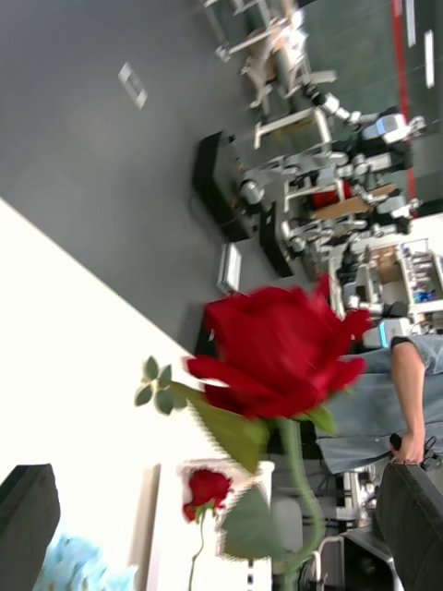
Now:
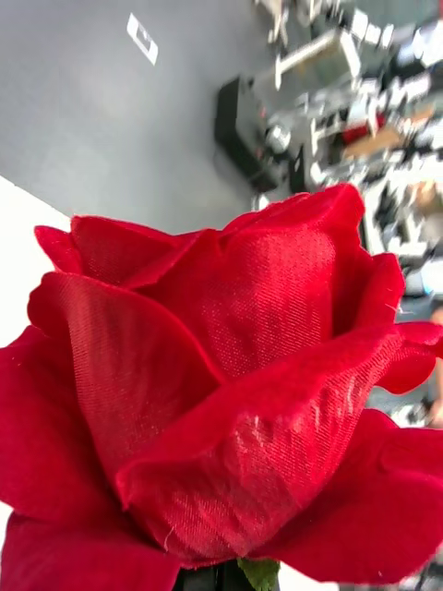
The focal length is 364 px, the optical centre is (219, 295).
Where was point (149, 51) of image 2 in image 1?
[138, 97]
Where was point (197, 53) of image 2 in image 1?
[183, 106]
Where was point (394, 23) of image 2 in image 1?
[361, 110]
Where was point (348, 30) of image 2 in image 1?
[321, 106]
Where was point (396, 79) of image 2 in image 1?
[361, 155]
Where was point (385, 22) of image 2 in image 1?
[353, 109]
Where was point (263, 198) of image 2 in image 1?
[233, 246]
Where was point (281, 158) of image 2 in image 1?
[253, 211]
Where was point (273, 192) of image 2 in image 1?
[243, 241]
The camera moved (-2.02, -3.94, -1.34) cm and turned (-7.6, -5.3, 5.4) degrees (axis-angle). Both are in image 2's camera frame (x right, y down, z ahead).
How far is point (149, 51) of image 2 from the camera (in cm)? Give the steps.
In image 1: (138, 97)
Lens distortion: too large to triangulate
Depth: about 210.3 cm
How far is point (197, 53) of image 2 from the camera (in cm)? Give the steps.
In image 1: (183, 106)
Lens distortion: small
Corrected for the turn = (183, 106) rotated by (7.6, 5.3, -5.4) degrees = (194, 45)
Disparity in y = 45 - 53 = -8 px, too small to triangulate
Depth: about 257.0 cm
